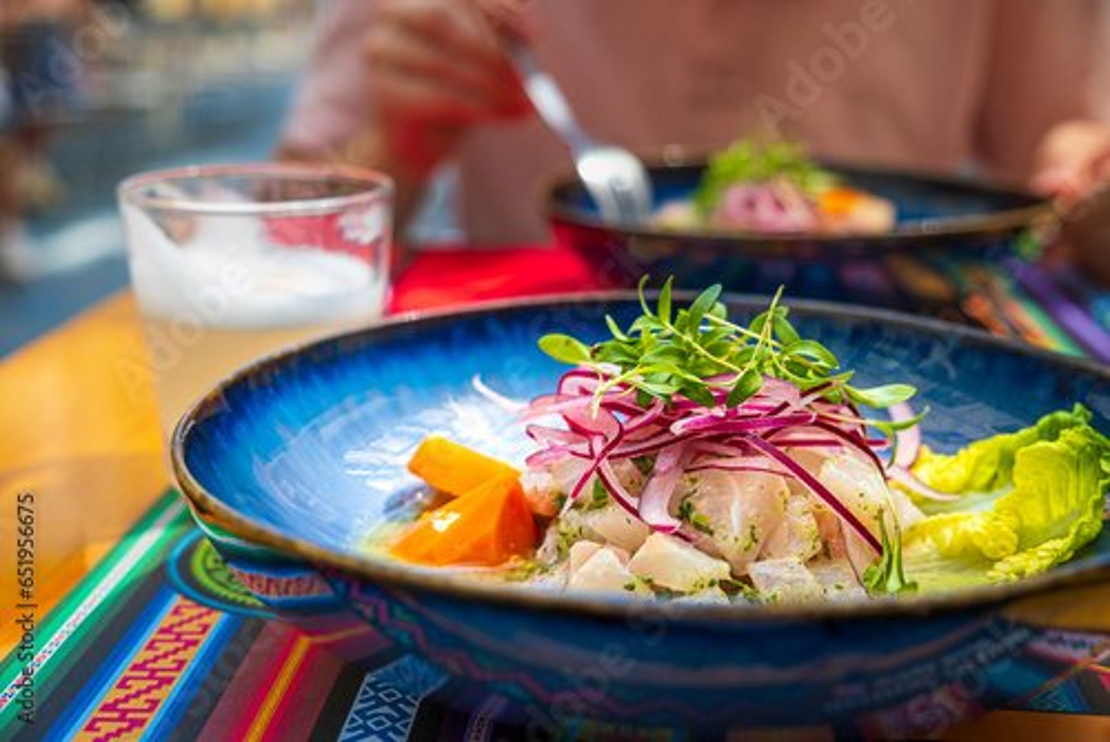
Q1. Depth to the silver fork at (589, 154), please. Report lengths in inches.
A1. It's about 29.8 in away.

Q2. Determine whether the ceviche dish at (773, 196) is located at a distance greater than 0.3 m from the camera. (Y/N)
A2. Y

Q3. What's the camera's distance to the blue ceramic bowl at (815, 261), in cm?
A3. Roughly 57.5 cm.

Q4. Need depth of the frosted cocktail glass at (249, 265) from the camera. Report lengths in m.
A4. I'd estimate 0.504 m.

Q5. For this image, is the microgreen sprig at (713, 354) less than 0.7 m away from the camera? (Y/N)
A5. Y

